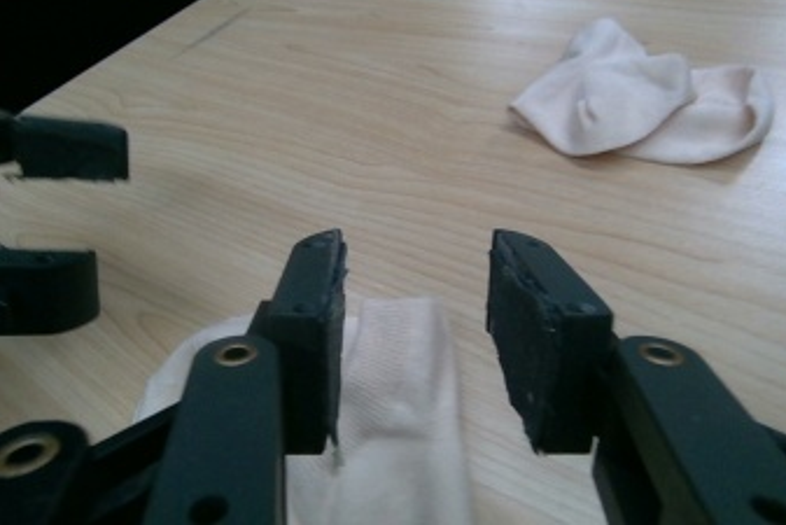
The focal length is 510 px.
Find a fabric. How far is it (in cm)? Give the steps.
Pixel: (623, 101)
Edges: (547, 72), (754, 144)
Size in pixels = √((754 − 547)² + (144 − 72)²) = 219 px
Physical size ≈ 9.9 cm
Distance = focal length × physical size / size in pixels = 510 × 9.9 / 219 = 23.1 cm
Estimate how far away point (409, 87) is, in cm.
31.5
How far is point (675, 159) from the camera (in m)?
0.23
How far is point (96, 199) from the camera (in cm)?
29.4
